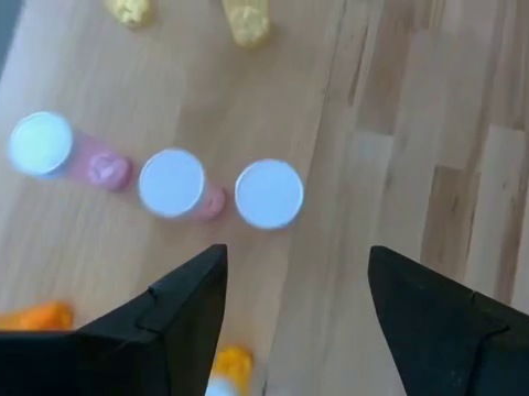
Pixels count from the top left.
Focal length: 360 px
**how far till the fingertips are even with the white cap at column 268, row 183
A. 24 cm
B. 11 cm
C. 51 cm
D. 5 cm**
D. 5 cm

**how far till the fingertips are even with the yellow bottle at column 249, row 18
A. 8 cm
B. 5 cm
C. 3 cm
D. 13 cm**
D. 13 cm

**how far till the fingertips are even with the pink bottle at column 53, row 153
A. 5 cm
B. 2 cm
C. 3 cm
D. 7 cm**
A. 5 cm

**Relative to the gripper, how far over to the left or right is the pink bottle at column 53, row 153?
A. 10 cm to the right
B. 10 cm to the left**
B. 10 cm to the left

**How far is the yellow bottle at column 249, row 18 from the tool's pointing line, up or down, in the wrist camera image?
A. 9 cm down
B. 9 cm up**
B. 9 cm up

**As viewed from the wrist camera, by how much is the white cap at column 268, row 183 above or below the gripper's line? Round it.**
1 cm up.

